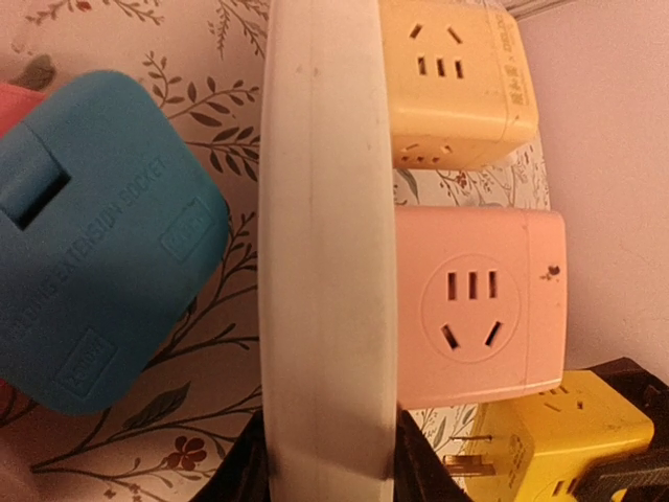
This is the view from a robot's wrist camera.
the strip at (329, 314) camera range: 7.3 cm
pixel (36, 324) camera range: 5.2 cm
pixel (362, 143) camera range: 7.7 cm
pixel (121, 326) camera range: 6.6 cm
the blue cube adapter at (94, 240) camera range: 6.2 cm
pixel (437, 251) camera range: 9.2 cm
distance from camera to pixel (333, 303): 7.3 cm
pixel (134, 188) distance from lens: 6.9 cm
